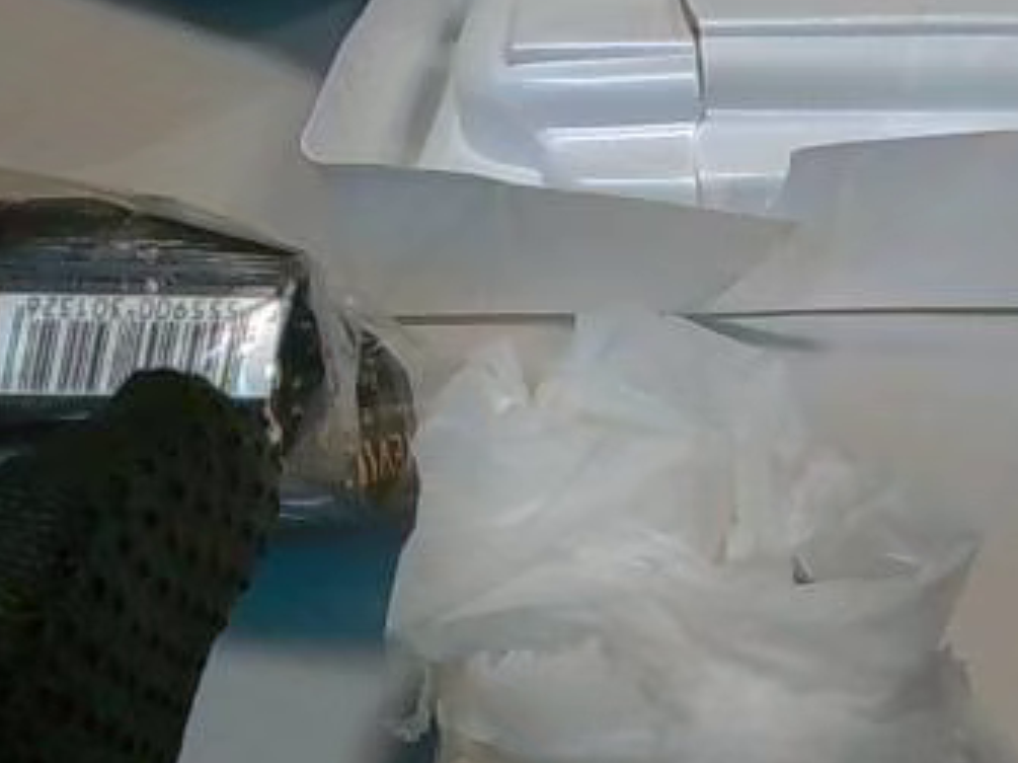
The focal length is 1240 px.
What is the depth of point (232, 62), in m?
0.256
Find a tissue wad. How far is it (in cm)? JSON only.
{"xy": [667, 655], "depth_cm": 10.6}
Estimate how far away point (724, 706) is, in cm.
10.4
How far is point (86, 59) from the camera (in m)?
0.262
